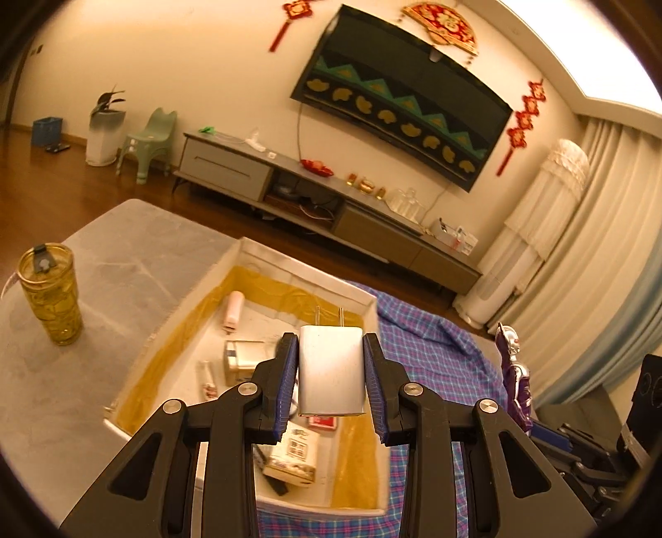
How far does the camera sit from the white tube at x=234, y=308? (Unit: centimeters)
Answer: 35.4 centimeters.
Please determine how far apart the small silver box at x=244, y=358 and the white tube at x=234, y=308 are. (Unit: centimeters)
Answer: 9.3 centimeters.
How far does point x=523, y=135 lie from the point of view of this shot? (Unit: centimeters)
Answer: 140.3 centimeters.
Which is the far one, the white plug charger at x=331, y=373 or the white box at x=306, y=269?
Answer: The white box.
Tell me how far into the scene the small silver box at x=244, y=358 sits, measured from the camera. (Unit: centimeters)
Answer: 28.5 centimeters.
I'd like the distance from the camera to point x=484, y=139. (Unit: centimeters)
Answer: 138.9 centimeters.
